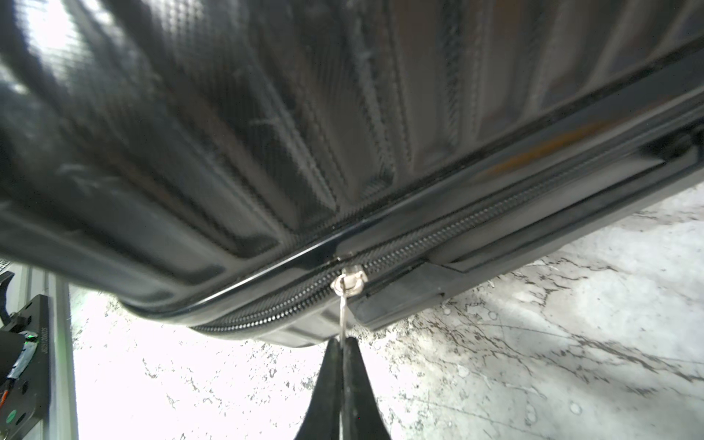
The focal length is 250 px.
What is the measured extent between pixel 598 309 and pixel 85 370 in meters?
0.477

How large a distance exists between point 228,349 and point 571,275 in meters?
0.280

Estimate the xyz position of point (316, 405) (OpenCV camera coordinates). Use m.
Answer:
(-0.007, 0.047, 0.064)

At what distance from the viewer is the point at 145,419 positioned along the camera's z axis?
218mm

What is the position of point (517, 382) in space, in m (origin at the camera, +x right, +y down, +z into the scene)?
(0.105, 0.095, 0.149)

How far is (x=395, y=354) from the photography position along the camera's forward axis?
0.179m

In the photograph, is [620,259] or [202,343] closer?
[620,259]

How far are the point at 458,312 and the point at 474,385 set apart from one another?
0.136 ft

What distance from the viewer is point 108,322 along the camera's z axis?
12.02 inches

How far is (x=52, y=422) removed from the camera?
0.824 feet

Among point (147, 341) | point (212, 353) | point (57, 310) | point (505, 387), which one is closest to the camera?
point (505, 387)

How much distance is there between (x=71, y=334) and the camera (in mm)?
318

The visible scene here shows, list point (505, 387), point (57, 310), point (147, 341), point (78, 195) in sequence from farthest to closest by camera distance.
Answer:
point (57, 310), point (147, 341), point (505, 387), point (78, 195)

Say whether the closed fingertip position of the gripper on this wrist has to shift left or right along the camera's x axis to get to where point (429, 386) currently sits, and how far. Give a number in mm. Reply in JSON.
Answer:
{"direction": "right", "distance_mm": 56}

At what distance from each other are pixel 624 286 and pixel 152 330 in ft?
1.363

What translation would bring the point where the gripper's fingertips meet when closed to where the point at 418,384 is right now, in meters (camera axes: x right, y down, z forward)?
(0.050, 0.056, 0.070)

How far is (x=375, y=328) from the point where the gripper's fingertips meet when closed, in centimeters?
6.5

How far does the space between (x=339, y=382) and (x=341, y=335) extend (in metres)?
0.027

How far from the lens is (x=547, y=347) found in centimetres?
15.3

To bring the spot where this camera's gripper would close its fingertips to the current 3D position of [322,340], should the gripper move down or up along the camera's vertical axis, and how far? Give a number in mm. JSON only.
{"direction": "down", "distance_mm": 33}

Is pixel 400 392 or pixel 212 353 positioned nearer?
pixel 400 392

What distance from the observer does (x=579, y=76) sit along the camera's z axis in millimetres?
63

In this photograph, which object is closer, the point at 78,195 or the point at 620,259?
the point at 78,195

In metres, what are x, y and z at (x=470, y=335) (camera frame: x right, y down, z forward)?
(0.088, 0.079, 0.170)

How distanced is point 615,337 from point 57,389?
1.663 feet

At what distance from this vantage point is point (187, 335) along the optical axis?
252mm

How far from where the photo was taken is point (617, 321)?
0.485ft
